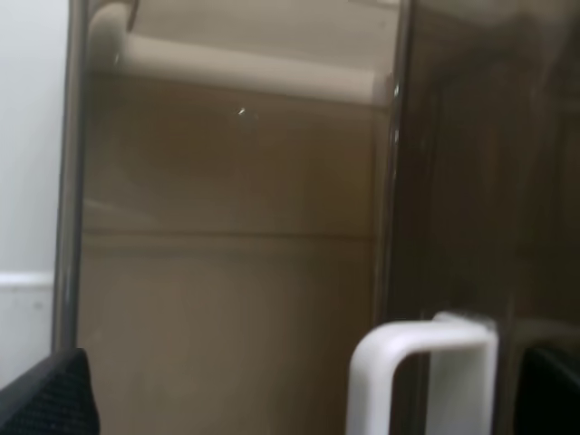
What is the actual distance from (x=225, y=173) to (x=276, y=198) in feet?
0.094

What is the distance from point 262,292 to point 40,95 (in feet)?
0.429

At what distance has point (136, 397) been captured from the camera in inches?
9.69

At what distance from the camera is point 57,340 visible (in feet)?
0.765

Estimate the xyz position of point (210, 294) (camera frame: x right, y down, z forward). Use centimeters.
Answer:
(-3.6, 3.5, 25.7)

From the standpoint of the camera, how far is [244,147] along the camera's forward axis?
10.23 inches

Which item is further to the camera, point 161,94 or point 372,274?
point 372,274

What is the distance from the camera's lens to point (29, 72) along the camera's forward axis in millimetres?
227

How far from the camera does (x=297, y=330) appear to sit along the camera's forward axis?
274 mm

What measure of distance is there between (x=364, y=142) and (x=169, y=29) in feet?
0.361

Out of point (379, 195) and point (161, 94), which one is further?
point (379, 195)

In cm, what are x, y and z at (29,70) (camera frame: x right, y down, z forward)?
(-10.6, -6.2, 22.7)

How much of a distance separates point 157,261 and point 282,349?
3.00 inches

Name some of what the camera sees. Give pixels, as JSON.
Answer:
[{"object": "white loop handle", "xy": [421, 372]}]

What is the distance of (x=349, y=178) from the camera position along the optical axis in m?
0.281

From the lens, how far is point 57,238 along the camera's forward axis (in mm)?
233

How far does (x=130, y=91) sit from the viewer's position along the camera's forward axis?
9.46 inches
